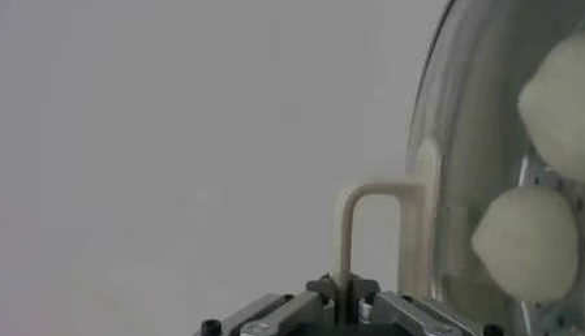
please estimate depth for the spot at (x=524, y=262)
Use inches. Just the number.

9.6

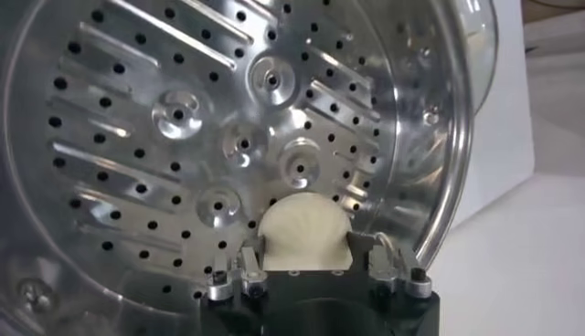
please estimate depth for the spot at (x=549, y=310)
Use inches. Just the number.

14.9

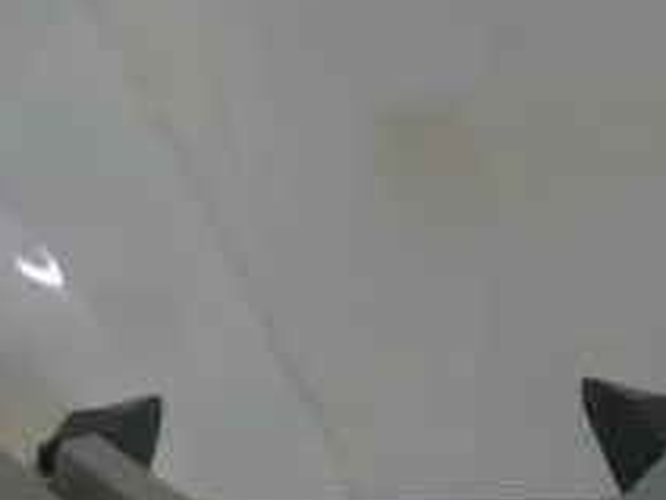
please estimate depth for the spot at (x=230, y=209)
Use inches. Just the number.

24.5

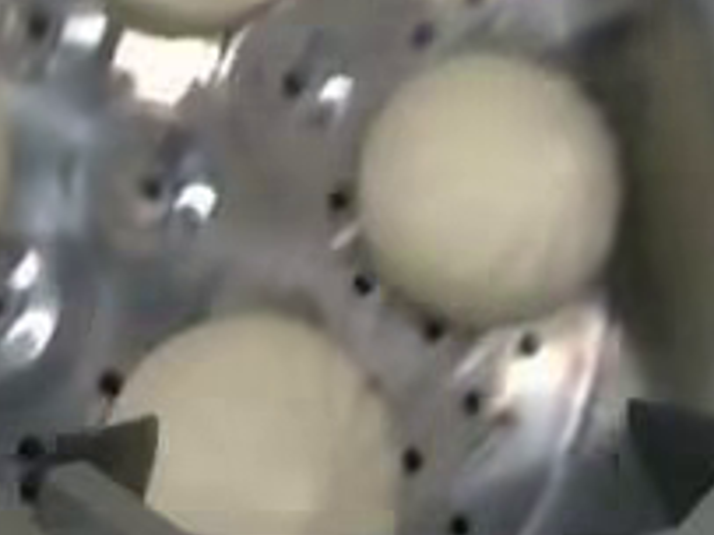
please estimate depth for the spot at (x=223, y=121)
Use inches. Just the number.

12.1

